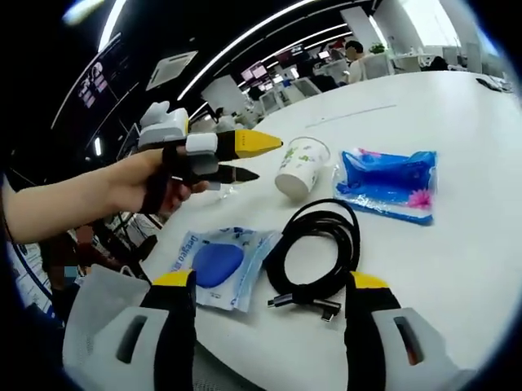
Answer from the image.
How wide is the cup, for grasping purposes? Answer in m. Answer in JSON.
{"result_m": 0.055}

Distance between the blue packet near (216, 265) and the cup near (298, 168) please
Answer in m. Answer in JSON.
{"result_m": 0.175}

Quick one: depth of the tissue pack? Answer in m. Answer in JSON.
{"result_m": 0.169}

